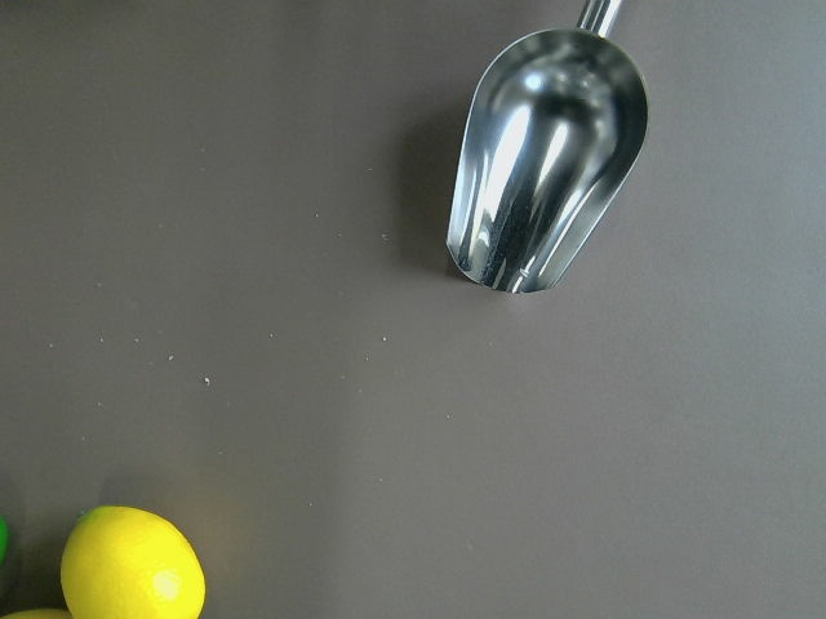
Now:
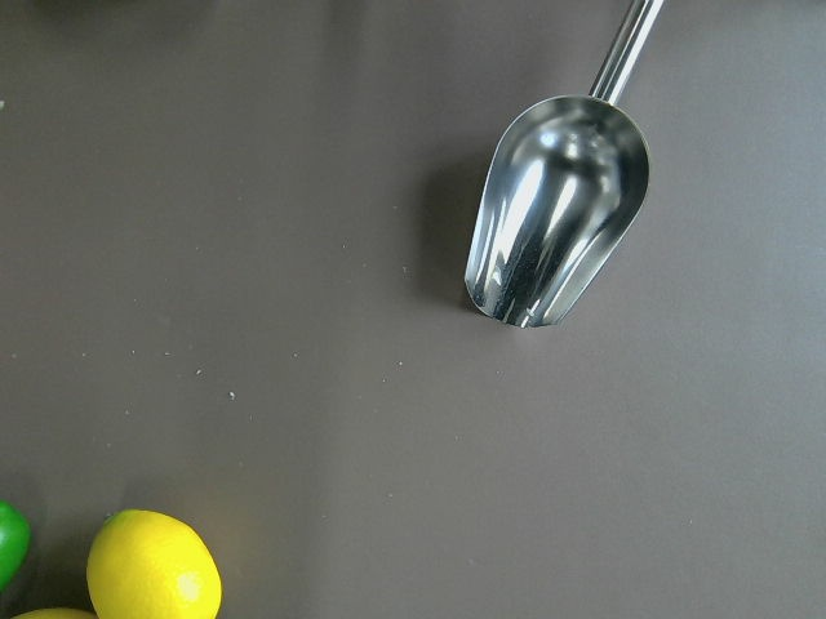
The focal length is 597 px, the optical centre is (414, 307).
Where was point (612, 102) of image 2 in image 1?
[603, 34]
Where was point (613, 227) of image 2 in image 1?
[611, 175]
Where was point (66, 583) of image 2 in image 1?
[49, 582]
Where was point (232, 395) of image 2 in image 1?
[208, 380]
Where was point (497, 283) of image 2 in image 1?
[484, 245]
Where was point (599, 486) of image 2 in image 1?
[606, 461]
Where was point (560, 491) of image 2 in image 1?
[564, 468]
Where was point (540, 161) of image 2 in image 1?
[525, 107]
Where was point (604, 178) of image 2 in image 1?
[599, 122]
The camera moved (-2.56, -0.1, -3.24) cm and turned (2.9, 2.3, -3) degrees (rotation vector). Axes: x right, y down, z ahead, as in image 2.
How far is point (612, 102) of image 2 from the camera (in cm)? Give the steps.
In image 1: (603, 34)
Lens distortion: small
Without the rotation = (603, 34) rotated by (-2.9, -2.3, 3) degrees = (586, 82)
Shift in x = 586 − 612 = -26 px
Pixels from centre = 586 − 414 = 172 px
Depth = (focal length × move right − pixels from centre × move ahead) / shift = (597 × (-2.56) − 172 × (-3.24)) / (-26) = (-1528.32 − (-557.28)) / (-26) = -971.04 / (-26) = 37.3 cm
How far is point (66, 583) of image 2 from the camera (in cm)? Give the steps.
In image 1: (49, 582)
Lens distortion: small
Without the rotation = (49, 582) rotated by (-2.9, -2.3, 3) degrees = (-10, 606)
Shift in x = -10 − 66 = -76 px
Pixels from centre = -10 − 414 = -424 px
Depth = (focal length × move right − pixels from centre × move ahead) / shift = (597 × (-2.56) − (-424) × (-3.24)) / (-76) = (-1528.32 − 1373.76) / (-76) = -2902.08 / (-76) = 38.2 cm
